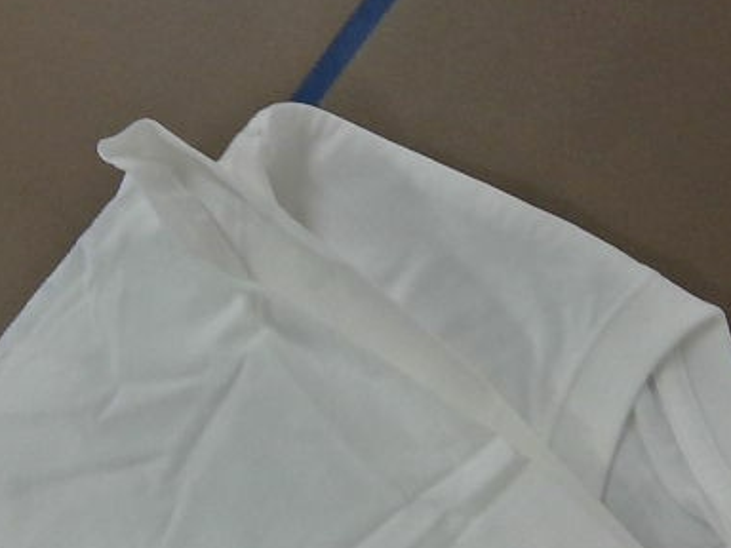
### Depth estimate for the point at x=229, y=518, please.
Approximately 32.4 cm.

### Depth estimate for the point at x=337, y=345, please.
Approximately 31.2 cm.

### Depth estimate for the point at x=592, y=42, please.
Approximately 29.4 cm.

